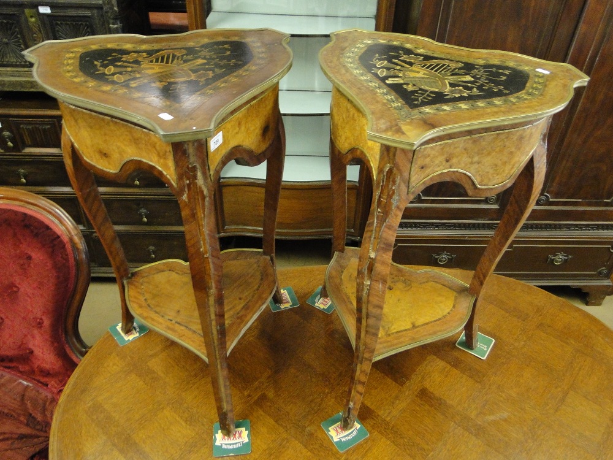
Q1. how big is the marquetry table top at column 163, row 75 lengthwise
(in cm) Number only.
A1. 46.9

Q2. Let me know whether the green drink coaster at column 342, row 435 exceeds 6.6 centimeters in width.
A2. Yep

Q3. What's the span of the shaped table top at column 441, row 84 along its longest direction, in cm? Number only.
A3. 47.8

